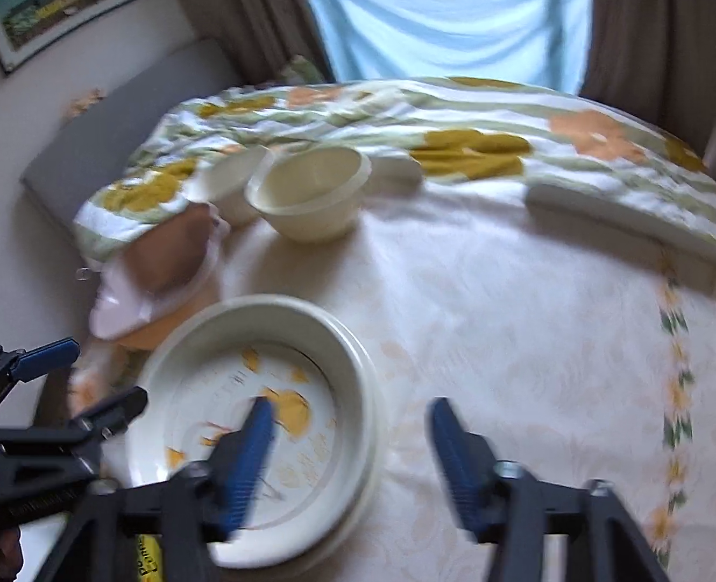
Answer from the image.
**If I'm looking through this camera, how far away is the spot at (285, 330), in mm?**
211 mm

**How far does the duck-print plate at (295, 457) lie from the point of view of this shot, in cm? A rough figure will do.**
17 cm

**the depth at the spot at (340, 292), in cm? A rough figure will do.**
26 cm

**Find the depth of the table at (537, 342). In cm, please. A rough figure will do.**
20 cm

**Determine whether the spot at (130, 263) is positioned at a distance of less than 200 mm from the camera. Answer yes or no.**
no

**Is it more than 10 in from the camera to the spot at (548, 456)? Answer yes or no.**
no

